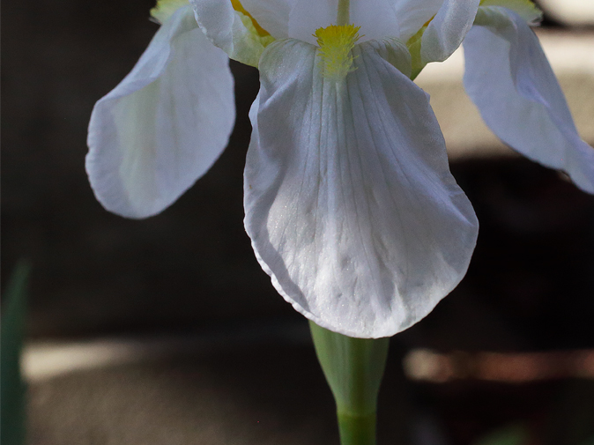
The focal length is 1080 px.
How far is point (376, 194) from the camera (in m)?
0.183
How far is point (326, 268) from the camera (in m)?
0.180
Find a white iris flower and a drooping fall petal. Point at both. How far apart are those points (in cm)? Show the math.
White iris flower: at (338, 39), depth ≈ 19.9 cm
Drooping fall petal: at (352, 190), depth ≈ 18.3 cm
Offset across the image ≈ 2.7 cm
Depth offset = 19.9 − 18.3 = 1.6 cm
Distance = √(offset across the image² + depth offset²) = √(2.7² + 1.6²) = 3.1 cm
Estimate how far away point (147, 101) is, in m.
0.220
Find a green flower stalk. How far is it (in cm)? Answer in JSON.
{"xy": [353, 393], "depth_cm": 20.9}
